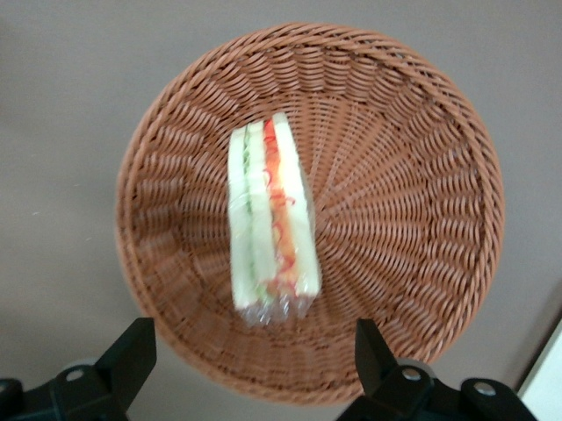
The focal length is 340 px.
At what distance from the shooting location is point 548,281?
1.049 ft

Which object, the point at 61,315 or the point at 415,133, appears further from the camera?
the point at 61,315

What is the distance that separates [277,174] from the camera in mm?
220

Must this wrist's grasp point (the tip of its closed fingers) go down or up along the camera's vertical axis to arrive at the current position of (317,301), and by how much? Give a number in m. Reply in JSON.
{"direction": "down", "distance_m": 0.026}

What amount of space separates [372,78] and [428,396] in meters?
0.226

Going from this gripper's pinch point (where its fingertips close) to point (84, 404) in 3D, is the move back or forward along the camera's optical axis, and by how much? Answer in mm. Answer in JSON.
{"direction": "back", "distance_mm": 77}

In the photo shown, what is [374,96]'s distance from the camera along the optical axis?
0.273 meters

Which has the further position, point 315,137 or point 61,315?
point 61,315

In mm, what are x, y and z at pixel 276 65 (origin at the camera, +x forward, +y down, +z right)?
(255, -113, -5)

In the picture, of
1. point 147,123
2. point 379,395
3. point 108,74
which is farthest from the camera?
point 108,74

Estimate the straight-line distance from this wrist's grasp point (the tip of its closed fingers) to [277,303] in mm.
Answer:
28

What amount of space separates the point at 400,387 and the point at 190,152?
244 millimetres

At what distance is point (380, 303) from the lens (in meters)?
0.307

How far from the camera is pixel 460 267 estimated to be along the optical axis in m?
0.271

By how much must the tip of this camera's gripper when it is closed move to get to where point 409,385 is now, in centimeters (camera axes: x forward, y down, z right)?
(-6.5, -0.3, 4.9)

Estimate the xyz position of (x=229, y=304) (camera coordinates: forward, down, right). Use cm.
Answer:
(31.0, 8.2, -4.9)

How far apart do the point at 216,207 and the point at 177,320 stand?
0.100 meters

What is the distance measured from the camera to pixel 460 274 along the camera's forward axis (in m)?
0.269

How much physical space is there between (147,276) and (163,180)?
7.9 cm

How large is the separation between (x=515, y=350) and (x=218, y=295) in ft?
0.960

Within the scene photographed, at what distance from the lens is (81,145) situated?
30.4 cm

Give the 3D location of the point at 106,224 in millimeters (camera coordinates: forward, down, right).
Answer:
(314, 8, -163)

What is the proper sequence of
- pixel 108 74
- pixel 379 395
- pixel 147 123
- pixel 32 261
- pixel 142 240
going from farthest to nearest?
pixel 32 261, pixel 108 74, pixel 142 240, pixel 147 123, pixel 379 395

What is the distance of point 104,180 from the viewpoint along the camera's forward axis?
308mm

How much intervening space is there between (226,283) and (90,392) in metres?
0.214

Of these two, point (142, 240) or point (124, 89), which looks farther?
point (124, 89)

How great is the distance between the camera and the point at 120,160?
1.001 feet
